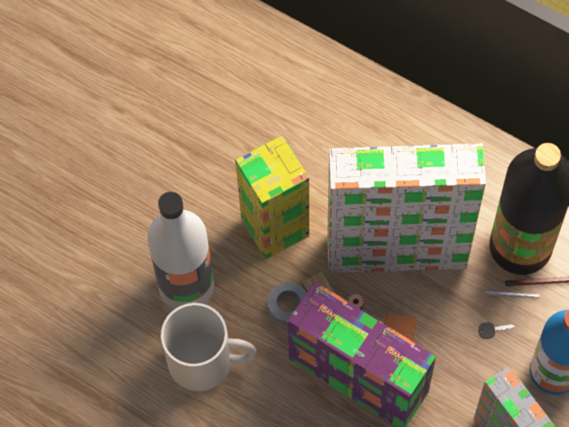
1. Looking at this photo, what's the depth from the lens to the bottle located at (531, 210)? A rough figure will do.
around 2.3 metres
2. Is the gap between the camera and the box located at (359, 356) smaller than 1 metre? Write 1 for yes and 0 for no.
0
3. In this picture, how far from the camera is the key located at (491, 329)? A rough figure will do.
around 2.5 metres
